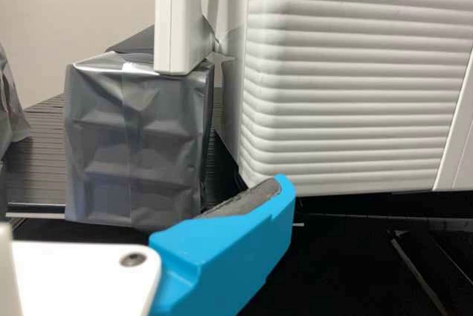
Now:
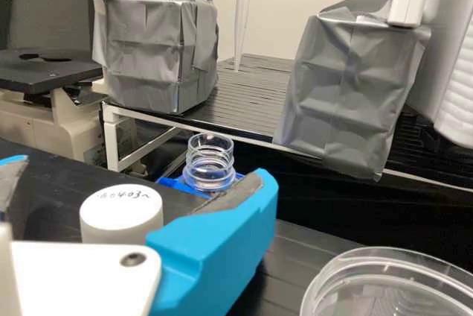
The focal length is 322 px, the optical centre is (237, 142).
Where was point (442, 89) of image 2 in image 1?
[239, 132]
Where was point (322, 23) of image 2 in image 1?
[82, 74]
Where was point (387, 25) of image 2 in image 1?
[158, 73]
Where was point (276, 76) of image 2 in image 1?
hidden
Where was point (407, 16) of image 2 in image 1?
[171, 64]
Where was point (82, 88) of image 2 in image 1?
out of view
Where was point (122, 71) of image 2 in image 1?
out of view
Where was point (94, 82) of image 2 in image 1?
out of view
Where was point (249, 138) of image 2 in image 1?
[46, 213]
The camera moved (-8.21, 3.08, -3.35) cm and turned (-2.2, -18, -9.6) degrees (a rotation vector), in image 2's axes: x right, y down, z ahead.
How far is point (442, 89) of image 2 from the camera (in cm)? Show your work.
Match in image 1: (239, 132)
Lens distortion: small
Corrected for the turn = (239, 132) rotated by (2.2, 18, 9.6) degrees = (346, 128)
Shift in x = 346 - 442 = -96 px
Pixels from centre = 346 - 237 = 109 px
Depth = (focal length * move right - pixels from centre * move ahead) / shift = (322 * (-8.21) - 109 * (-3.35)) / (-96) = (-2643.62 - (-365.15)) / (-96) = -2278.47 / (-96) = 23.7 cm
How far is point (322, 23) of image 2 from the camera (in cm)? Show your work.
Match in image 1: (82, 74)
Lens distortion: small
Corrected for the turn = (82, 74) rotated by (2.2, 18, 9.6) degrees = (205, 52)
Shift in x = 205 - 322 = -117 px
Pixels from centre = 205 - 237 = -32 px
Depth = (focal length * move right - pixels from centre * move ahead) / shift = (322 * (-8.21) - (-32) * (-3.35)) / (-117) = (-2643.62 - 107.2) / (-117) = -2750.82 / (-117) = 23.5 cm
